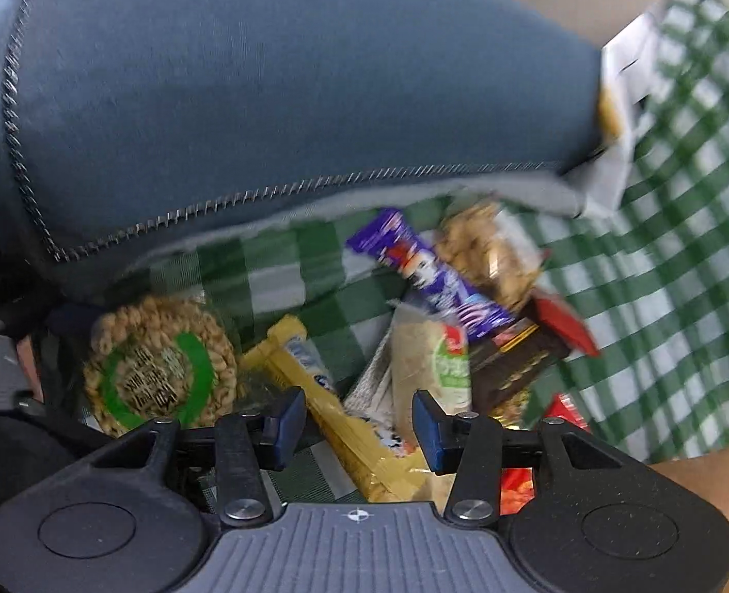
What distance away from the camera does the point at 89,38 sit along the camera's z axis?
0.100 meters

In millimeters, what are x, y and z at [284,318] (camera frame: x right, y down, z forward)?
(-46, 13, 218)

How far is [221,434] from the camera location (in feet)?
0.270

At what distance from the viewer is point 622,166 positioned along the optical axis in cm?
31.0

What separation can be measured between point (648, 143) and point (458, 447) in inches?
18.39

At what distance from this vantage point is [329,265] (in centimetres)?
23.3

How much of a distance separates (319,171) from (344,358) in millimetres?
118

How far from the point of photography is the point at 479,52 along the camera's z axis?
217 mm

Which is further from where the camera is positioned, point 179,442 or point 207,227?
point 207,227

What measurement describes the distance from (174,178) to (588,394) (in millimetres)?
348

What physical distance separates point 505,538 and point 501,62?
11.29 inches

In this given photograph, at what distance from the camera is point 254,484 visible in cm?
6.3

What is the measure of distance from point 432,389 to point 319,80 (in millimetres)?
170

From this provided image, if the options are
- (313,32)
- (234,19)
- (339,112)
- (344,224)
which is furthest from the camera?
(344,224)

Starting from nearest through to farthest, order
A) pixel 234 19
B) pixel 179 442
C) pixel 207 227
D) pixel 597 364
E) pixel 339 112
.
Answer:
pixel 179 442 → pixel 234 19 → pixel 339 112 → pixel 207 227 → pixel 597 364

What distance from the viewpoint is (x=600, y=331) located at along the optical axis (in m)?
0.326

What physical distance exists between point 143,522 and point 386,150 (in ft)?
0.812

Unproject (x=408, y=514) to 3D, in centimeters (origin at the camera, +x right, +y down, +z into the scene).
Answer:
(0.7, 3.5, 5.5)

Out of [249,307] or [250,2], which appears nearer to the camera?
[250,2]

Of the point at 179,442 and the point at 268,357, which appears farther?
the point at 268,357

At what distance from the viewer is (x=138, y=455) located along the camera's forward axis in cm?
7.4

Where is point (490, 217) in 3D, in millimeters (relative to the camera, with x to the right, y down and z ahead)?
(92, -58, 270)

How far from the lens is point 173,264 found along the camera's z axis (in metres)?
0.201
